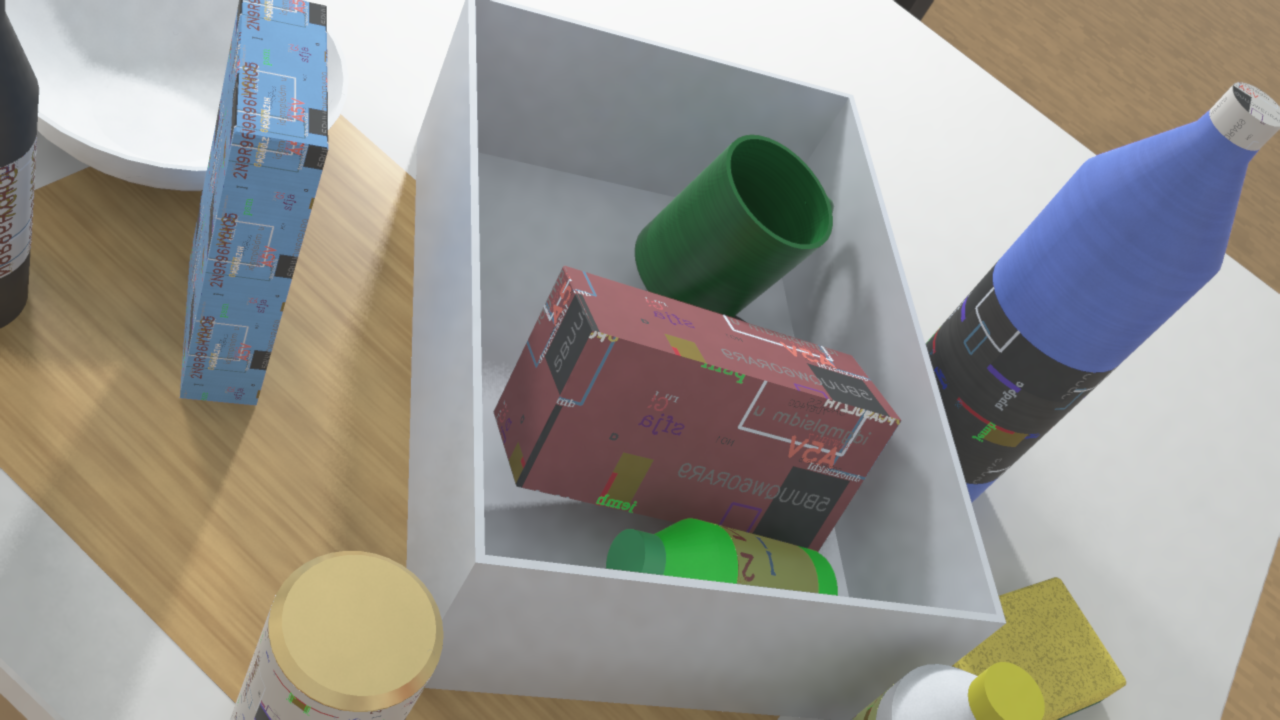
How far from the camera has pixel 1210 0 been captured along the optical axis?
383.1cm

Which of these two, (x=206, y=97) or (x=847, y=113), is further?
(x=847, y=113)

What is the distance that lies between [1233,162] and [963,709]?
293mm

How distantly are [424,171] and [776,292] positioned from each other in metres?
0.25

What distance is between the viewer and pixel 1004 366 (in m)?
0.71

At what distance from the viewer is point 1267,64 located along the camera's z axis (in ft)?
12.14

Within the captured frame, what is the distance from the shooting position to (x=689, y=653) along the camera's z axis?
23.87 inches

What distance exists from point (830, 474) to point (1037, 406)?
13.0 centimetres

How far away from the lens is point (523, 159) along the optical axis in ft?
2.81

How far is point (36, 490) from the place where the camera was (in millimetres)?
597

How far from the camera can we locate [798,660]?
62.3 centimetres

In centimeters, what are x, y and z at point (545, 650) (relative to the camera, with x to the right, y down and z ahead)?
(-4.3, 13.3, 59.0)

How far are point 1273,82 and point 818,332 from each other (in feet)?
11.04

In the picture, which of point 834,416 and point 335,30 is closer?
point 834,416

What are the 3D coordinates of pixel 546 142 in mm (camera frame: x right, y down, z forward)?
(-61, -143, 847)

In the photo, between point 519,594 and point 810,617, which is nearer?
point 519,594

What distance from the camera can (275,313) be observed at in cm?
61.4
